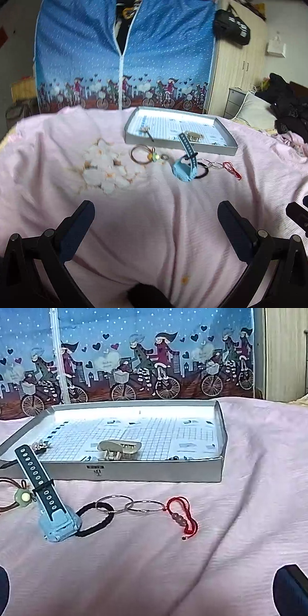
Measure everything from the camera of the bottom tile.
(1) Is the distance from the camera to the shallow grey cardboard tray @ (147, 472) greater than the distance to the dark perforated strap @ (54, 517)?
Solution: yes
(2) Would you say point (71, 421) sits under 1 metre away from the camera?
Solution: yes
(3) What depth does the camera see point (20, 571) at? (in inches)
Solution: 10.3 inches
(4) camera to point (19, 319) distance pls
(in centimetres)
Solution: 103.5 centimetres
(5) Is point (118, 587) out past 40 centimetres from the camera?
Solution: no
